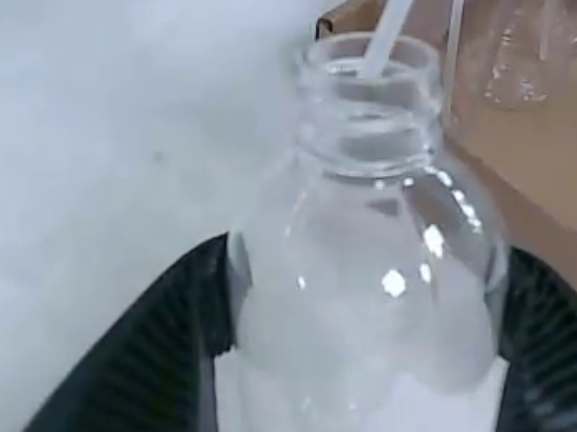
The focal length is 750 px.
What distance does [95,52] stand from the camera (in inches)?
12.86

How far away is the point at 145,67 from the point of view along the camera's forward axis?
32.4 cm

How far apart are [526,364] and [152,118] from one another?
23.0 centimetres

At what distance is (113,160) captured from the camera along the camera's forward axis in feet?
0.958

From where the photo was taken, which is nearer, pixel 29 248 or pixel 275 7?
pixel 29 248

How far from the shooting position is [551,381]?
9.8 centimetres

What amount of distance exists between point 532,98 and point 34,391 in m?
0.229

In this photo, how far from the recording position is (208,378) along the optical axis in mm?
111

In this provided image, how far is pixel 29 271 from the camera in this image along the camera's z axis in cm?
26.2

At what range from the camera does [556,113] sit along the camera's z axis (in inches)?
12.73

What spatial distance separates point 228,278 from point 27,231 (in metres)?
0.161

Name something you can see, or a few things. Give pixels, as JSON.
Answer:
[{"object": "clear bottle", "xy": [363, 268]}]

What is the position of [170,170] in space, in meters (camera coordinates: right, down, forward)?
(-0.044, -0.017, 0.291)

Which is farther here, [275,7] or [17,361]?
[275,7]

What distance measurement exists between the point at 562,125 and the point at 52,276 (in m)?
0.216

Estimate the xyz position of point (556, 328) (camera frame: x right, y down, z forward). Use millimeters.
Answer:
(39, 16, 106)

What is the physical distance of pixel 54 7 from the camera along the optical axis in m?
0.343
